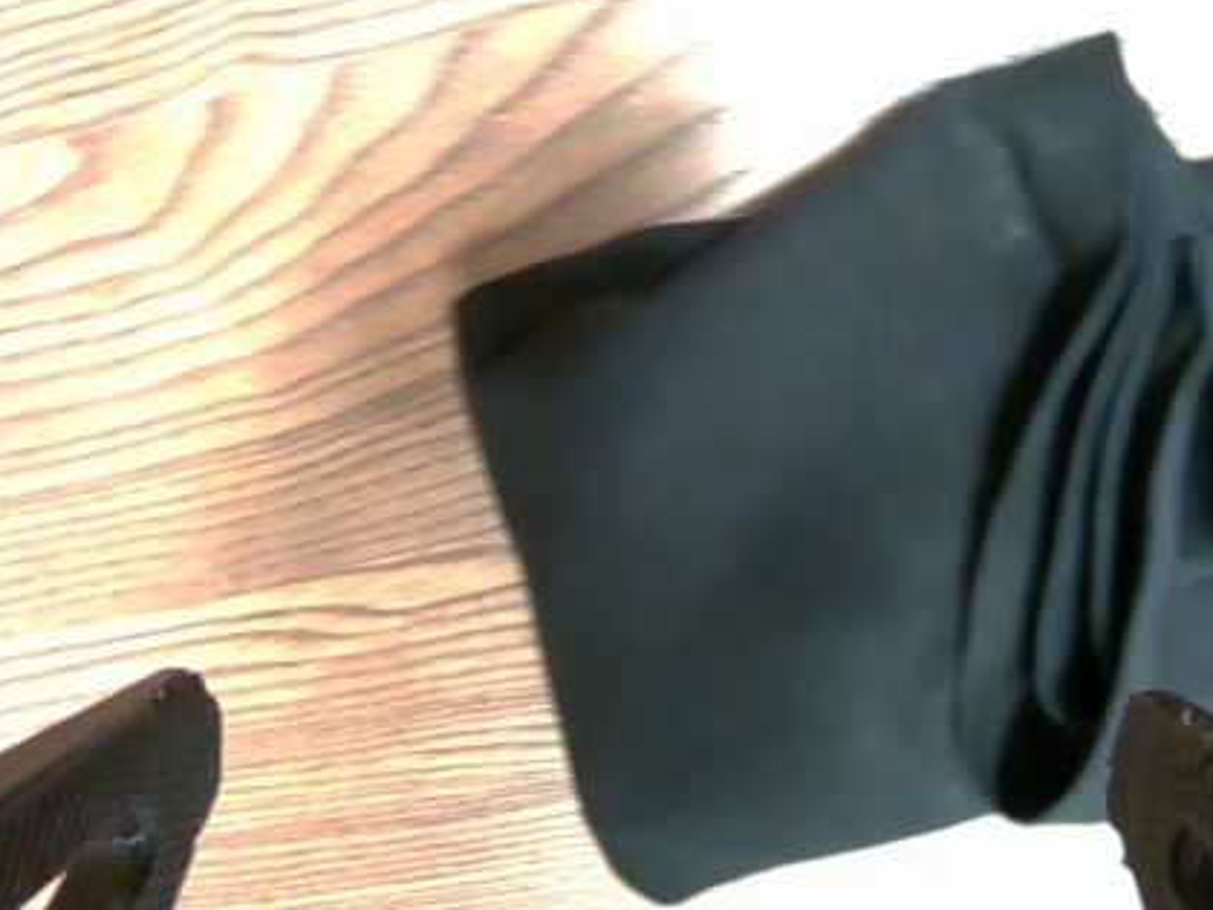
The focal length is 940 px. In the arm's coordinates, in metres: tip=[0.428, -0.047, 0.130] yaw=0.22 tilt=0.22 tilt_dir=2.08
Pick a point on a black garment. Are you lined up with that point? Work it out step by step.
Black garment: pixel (977, 443)
Going straight down, the gripper lands at: (699, 417)
Gap right in the image ≈ 0.060 m
Gap up in the image ≈ -0.004 m
Image right, in the arm's axes = (cos(yaw), sin(yaw)) = (cos(0.22), sin(0.22)) = (0.976, 0.218)
Image up, in the arm's axes = (-sin(yaw), cos(yaw)) = (-0.218, 0.976)
Move = gap right * image right + gap up * image up = 0.060 * (0.976, 0.218) + (-0.004) * (-0.218, 0.976) = (0.059, 0.009) m
Goal = tip + move = (0.428, -0.047) + (0.059, 0.009) = (0.487, -0.038) m
Distance to move = sqrt(0.059^2 + 0.009^2) = 0.060 m
Lined up (within 0.02 m)? 0.060 >= 0.02, so no
